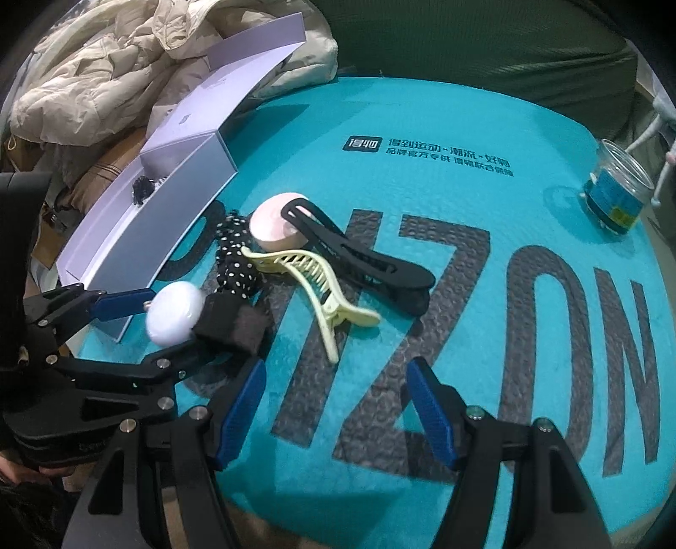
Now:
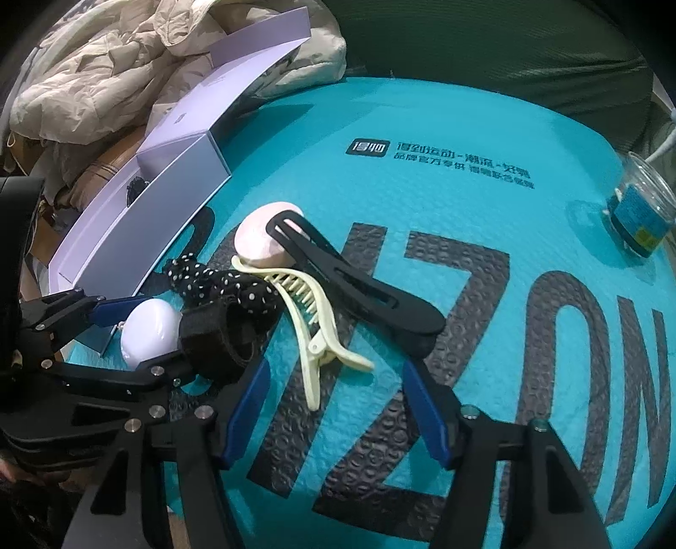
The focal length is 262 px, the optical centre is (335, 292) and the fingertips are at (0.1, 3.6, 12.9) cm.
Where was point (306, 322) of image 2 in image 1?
[316, 293]
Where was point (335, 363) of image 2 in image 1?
[345, 324]
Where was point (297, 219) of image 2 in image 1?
[307, 205]
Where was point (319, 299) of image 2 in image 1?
[328, 271]
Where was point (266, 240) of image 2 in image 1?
[280, 224]
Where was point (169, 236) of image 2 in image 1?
[182, 228]
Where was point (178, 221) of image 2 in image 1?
[190, 214]
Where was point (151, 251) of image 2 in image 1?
[165, 243]
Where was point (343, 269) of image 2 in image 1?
[348, 245]
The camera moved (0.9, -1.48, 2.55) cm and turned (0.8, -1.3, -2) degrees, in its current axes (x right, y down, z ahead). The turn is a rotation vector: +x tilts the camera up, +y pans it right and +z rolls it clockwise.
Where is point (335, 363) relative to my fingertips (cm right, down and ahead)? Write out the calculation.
Match in image 1: (345, 324)
Lens distortion: small
Corrected for the turn = (345, 324) rotated by (-0.8, 1.3, 2) degrees = (350, 328)
Parallax in y = 328 − 363 = -35 px
Pixels from centre = 328 − 292 = 36 px
Depth = (focal length × move down − pixels from centre × move ahead) / parallax = (262 × (-1.48) − 36 × 2.55) / (-35) = (-387.76 − 91.8) / (-35) = -479.56 / (-35) = 13.7 cm
Right of the camera = (x − centre x) × depth / focal length = (335 − 335) × 13.7 / 262 = 0.0 cm
Down from the camera = (y − centre y) × depth / focal length = (363 − 292) × 13.7 / 262 = 3.7 cm
From the fingertips = (right, down, depth) − fingertips = (0.0, 3.7, 13.7) − (0.1, 3.6, 12.9) = (-0.1, 0.1, 0.8) cm
Between the fingers? maybe
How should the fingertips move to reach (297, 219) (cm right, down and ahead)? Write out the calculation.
Match in image 1: (307, 205)
Lens distortion: small
Corrected for the turn = (307, 205) rotated by (-0.8, 1.3, 2) degrees = (316, 208)
Parallax in x = 316 − 297 = 19 px
Pixels from centre = 316 − 335 = -19 px
Depth = (focal length × move right − pixels from centre × move ahead) / parallax = (262 × 0.9 − (-19) × 2.55) / 19 = (235.8 − (-48.45)) / 19 = 284.25 / 19 = 15.0 cm
Right of the camera ≈ -2.2 cm
Down from the camera ≈ -4.3 cm
From the fingertips = (right, down, depth) − fingertips = (-2.2, -4.3, 15.0) − (0.1, 3.6, 12.9) = (-2.3, -7.9, 2.1) cm
Between the fingers? no
